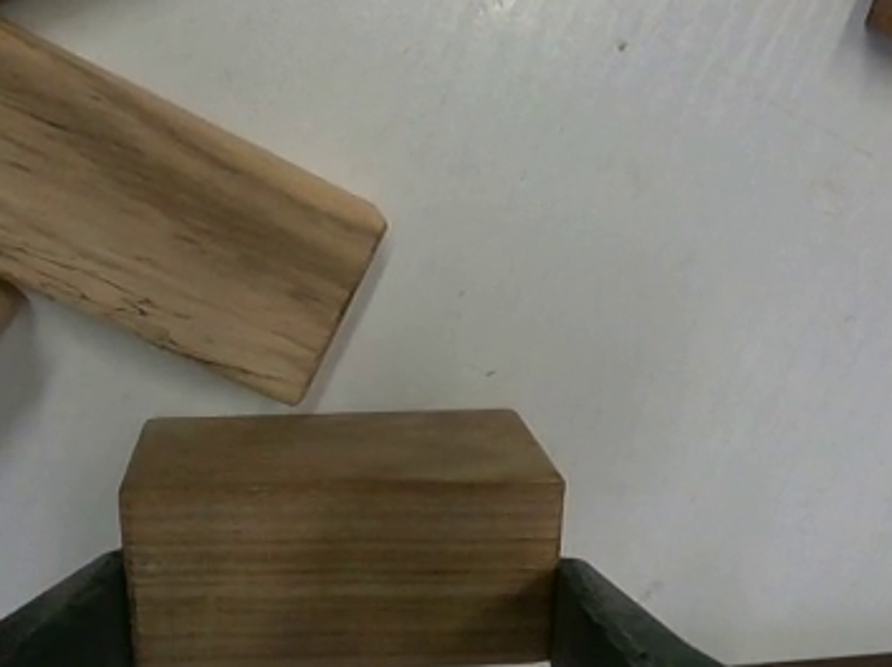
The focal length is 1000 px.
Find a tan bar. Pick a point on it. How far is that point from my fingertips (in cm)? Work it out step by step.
Where the fingertips would meet: pixel (343, 578), depth ≈ 14.9 cm
Tan bar: pixel (137, 208), depth ≈ 13.1 cm
Ahead = object depth - fingertip depth = 13.1 - 14.9 = -1.8 cm
Right of the fingertips ≈ -2.6 cm
Down from the fingertips ≈ -5.1 cm
Total distance = √(ahead² + right² + down²) = √((-1.8)² + (-2.6)² + (-5.1)²) = 6.0 cm
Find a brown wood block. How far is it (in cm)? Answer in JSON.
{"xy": [339, 541], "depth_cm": 13.3}
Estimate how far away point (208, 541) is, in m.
0.132
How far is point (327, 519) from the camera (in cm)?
13.2
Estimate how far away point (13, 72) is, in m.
0.124
